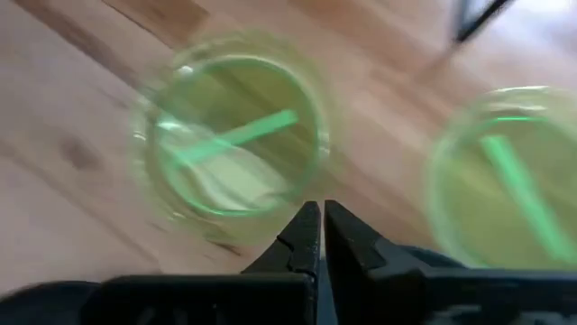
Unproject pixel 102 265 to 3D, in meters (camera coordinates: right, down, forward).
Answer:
(-0.145, 0.077, 0.218)

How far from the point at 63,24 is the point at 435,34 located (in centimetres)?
31.4

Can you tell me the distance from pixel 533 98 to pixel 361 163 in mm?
144

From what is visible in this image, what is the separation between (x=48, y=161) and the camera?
0.229 metres

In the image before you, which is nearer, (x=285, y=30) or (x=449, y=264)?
(x=449, y=264)

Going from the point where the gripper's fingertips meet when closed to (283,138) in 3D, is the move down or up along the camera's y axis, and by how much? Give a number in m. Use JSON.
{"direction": "up", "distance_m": 0.037}

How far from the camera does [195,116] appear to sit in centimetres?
23.2

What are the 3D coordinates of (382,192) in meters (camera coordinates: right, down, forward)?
(0.066, 0.022, 0.219)

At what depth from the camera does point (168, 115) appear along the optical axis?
23.3 centimetres

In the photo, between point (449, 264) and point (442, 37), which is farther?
point (442, 37)

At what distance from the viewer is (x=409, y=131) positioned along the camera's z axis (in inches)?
8.78

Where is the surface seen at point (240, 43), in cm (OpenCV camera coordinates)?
(-4.5, -9.8, 24.0)

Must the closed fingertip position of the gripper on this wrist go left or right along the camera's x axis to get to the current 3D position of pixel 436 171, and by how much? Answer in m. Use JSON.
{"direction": "right", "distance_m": 0.096}

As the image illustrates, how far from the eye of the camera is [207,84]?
0.235m

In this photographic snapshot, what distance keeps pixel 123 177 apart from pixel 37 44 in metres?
0.141

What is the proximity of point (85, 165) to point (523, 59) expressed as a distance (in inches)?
14.03

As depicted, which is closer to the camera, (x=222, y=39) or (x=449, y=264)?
(x=449, y=264)

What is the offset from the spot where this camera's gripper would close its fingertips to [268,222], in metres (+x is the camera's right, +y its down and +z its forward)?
(-0.031, 0.026, 0.111)

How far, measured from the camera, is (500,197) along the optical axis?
21.6cm

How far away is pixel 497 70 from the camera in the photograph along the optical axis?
229 millimetres

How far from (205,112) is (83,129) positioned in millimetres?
99

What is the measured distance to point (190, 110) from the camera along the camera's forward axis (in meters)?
0.233

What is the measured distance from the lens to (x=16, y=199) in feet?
0.737

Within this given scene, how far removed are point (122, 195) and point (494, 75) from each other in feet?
1.005

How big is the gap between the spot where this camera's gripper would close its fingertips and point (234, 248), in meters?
0.130
